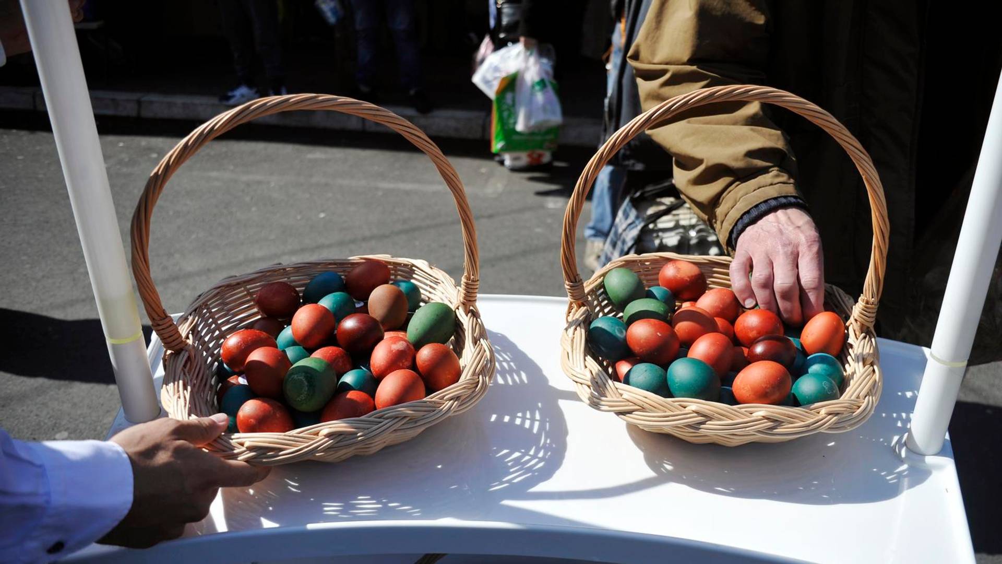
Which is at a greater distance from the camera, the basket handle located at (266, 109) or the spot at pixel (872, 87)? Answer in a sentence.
The spot at pixel (872, 87) is further away.

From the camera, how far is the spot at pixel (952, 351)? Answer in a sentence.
That's 90.6 centimetres.

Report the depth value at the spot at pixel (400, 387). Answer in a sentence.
Its depth is about 97.1 centimetres.

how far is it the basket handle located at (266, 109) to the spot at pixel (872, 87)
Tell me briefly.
72.4 centimetres

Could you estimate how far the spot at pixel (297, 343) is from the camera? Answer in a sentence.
I'd say 108.6 centimetres.

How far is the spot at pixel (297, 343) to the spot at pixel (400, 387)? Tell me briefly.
approx 17.2 centimetres

